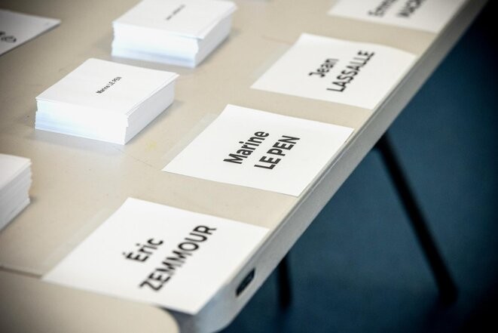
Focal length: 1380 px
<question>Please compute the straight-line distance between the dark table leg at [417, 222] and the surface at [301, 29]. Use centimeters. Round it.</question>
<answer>Around 60 cm.</answer>
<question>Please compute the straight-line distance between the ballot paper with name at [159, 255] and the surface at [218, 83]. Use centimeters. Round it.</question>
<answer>Around 46 cm.</answer>
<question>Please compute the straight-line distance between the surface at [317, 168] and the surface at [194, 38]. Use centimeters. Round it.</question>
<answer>Around 37 cm.</answer>
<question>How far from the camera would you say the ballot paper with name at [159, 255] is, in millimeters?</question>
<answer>Roughly 1560 mm from the viewpoint.</answer>
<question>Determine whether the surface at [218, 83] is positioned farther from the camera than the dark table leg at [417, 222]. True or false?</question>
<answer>False</answer>
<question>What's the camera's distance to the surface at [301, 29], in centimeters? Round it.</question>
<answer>It's 215 cm away.</answer>
